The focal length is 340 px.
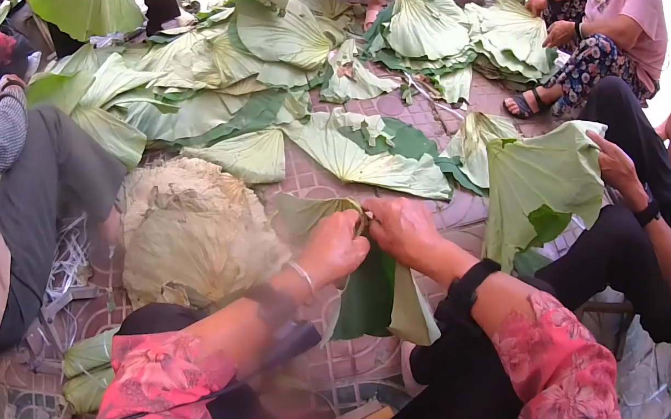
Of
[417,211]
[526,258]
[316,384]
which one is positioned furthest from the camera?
[526,258]

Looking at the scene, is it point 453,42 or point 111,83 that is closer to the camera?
point 111,83

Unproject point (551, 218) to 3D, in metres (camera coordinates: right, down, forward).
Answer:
(0.511, 0.017, 0.667)

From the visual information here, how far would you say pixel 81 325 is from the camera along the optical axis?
26.39 inches

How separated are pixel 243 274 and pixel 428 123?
2.333 ft

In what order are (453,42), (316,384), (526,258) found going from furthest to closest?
(453,42) > (526,258) > (316,384)

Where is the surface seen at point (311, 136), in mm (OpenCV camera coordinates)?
(-65, -214, 970)

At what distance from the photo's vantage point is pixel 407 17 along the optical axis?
3.519ft

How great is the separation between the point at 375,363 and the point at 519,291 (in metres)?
0.473

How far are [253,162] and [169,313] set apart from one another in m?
0.606

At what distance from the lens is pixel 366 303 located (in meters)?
0.444

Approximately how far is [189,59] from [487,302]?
1.073 m

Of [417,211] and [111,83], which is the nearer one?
[417,211]

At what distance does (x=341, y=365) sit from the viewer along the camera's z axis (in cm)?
68.8

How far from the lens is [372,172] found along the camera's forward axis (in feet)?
2.928

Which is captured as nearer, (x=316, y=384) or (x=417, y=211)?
(x=417, y=211)

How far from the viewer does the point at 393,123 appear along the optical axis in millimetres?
994

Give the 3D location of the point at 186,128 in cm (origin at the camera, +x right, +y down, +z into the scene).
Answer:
(-44.6, -25.2, 93.6)

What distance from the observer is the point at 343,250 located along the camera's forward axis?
0.370 metres

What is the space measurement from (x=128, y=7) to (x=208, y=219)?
1.010 m

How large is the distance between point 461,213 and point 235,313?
0.718 meters

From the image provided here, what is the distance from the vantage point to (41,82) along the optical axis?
0.561 metres

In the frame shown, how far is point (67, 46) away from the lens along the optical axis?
1012 millimetres
